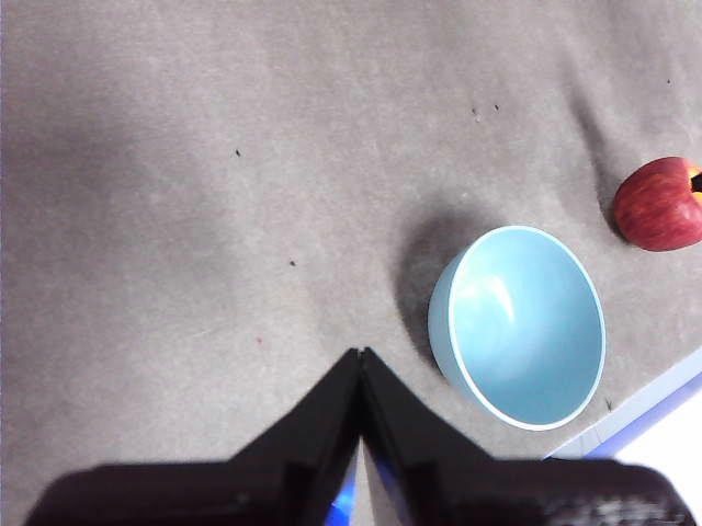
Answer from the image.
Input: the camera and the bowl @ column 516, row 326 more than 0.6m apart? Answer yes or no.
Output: No
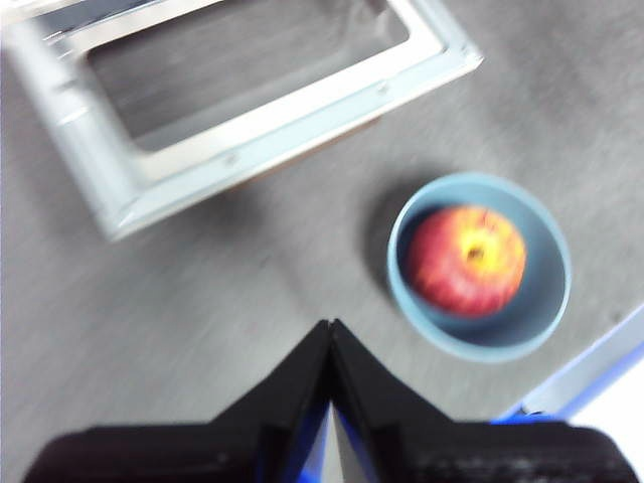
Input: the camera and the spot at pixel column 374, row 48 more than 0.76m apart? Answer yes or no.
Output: No
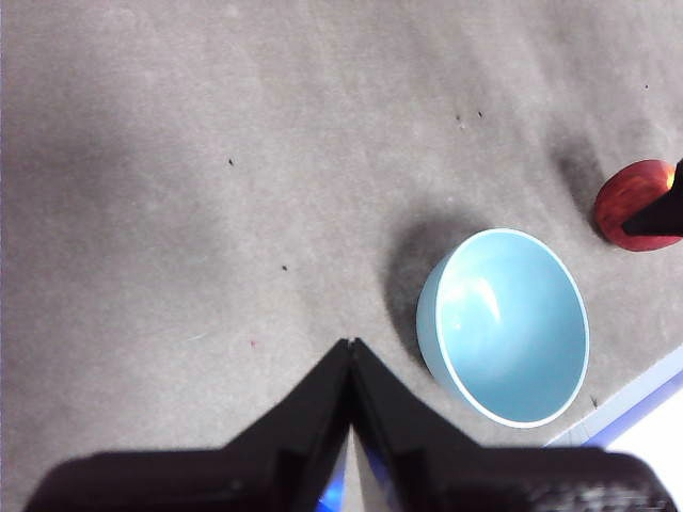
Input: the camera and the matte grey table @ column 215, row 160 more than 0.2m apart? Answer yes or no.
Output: Yes
